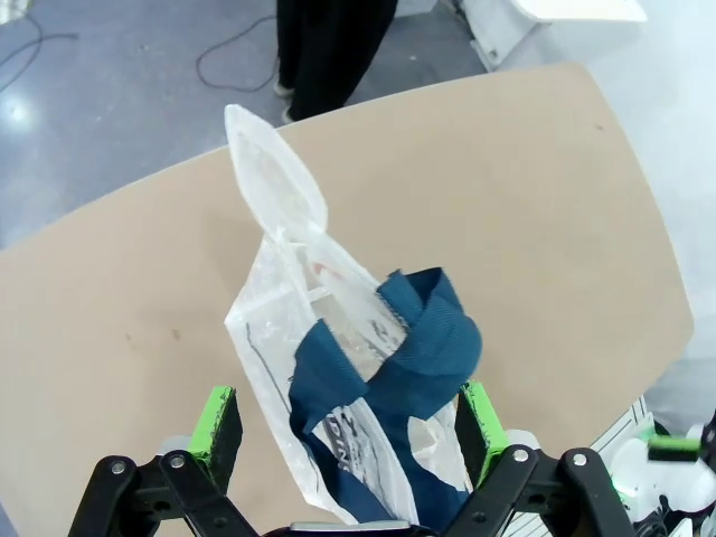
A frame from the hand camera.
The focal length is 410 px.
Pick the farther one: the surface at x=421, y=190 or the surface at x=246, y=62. The surface at x=246, y=62, by depth.
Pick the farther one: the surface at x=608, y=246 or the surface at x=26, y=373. The surface at x=608, y=246, by depth.
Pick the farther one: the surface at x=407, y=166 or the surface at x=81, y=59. The surface at x=81, y=59, by depth.
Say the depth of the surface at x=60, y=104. I'd estimate 132.6 centimeters.
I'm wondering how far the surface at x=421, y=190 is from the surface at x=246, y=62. About 140.5 centimeters, straight-line.
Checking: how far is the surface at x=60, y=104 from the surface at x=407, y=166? 166.6 centimeters or so.
